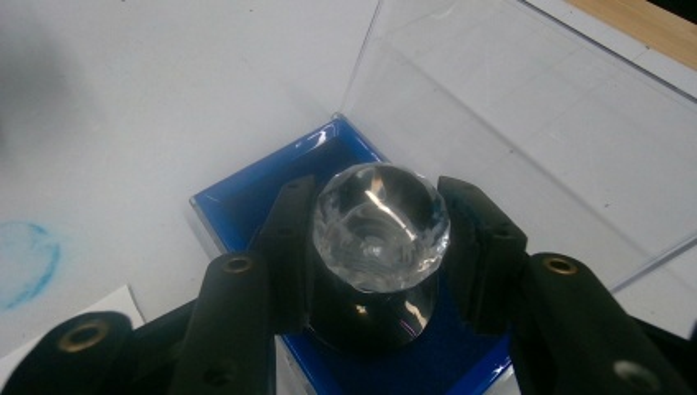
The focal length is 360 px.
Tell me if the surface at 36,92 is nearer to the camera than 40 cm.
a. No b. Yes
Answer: b.
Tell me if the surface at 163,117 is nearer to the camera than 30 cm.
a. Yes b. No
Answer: a.
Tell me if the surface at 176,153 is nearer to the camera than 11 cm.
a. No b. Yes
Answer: a.
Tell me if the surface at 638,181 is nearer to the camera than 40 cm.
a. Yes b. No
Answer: a.
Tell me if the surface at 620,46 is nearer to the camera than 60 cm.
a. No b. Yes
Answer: b.
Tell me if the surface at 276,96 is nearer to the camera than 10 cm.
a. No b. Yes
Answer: a.
